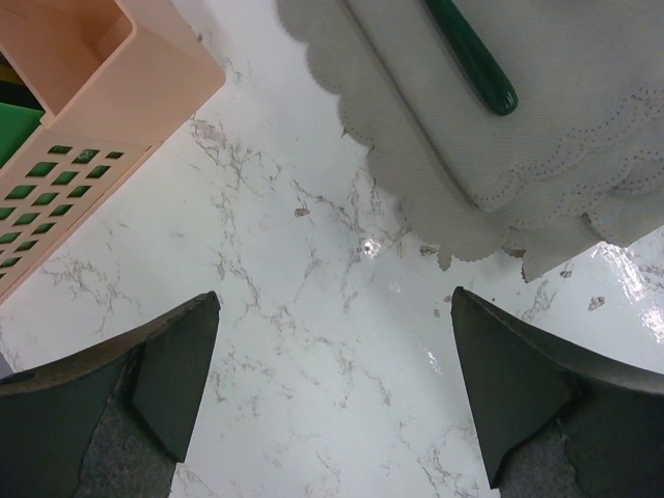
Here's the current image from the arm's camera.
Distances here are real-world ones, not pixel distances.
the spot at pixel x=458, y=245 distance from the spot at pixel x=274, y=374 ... 16 cm
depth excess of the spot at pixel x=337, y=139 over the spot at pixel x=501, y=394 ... 15 cm
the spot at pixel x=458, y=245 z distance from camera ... 23 cm
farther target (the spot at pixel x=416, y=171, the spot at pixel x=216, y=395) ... The spot at pixel x=216, y=395
